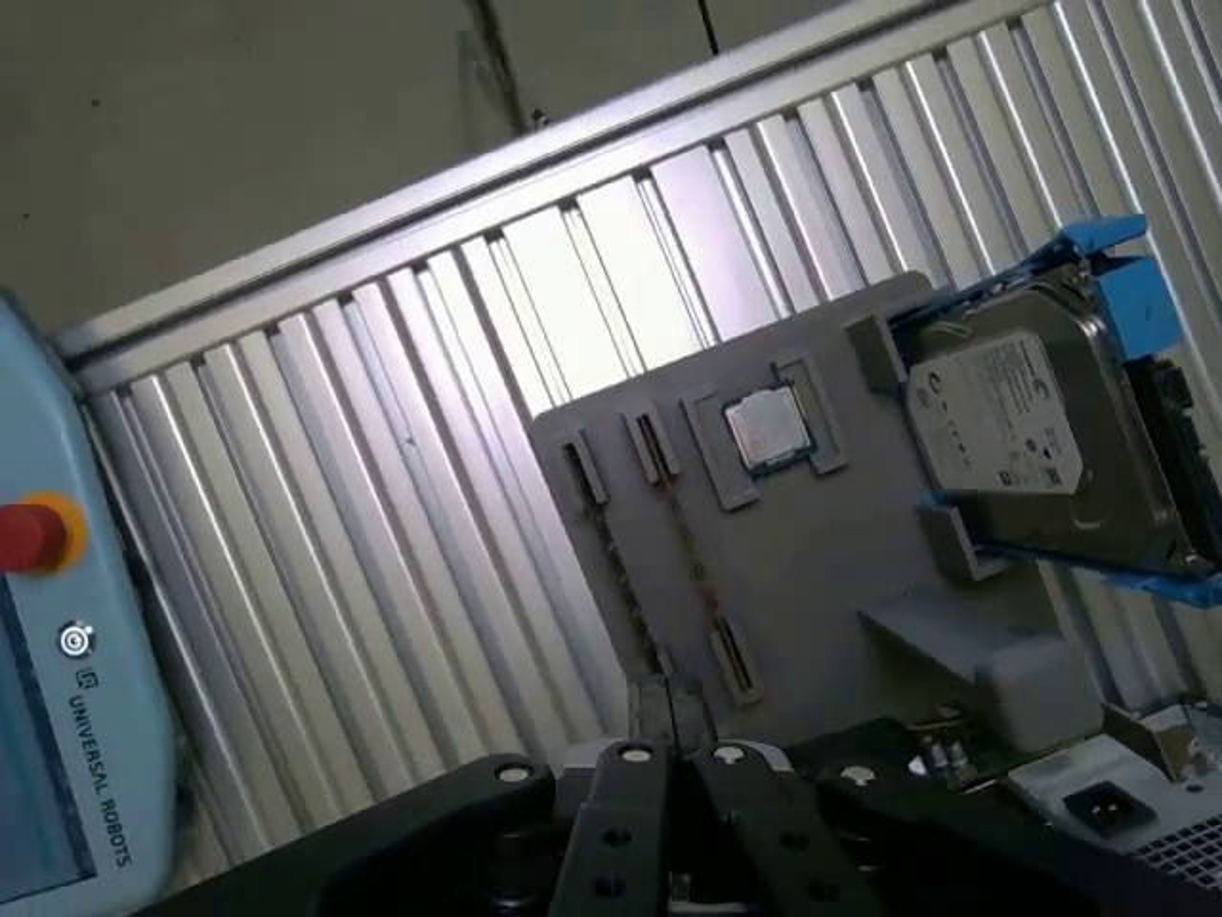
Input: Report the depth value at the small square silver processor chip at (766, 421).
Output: I'd estimate 35.2 centimeters.
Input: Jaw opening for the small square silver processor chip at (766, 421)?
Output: 3.2 centimeters wide.
